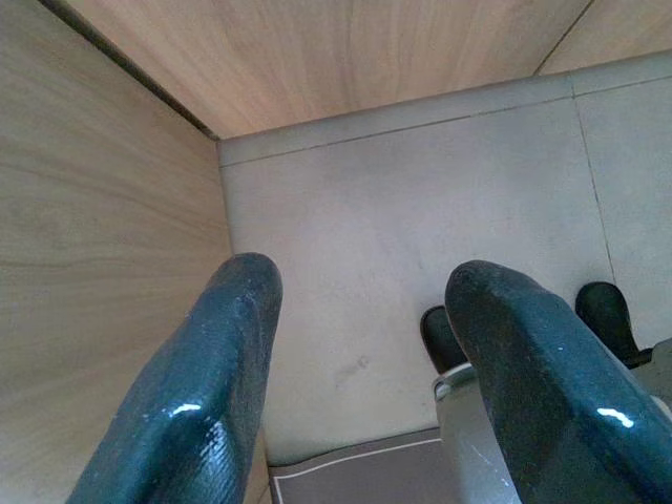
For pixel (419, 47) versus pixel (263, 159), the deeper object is pixel (263, 159).
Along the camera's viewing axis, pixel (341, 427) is 66 cm out.
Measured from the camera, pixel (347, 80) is 54 cm away.
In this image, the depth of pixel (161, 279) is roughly 44 cm.
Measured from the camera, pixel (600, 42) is 55 cm away.
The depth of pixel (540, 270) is 65 cm.
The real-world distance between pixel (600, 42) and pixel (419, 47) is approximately 26 cm.
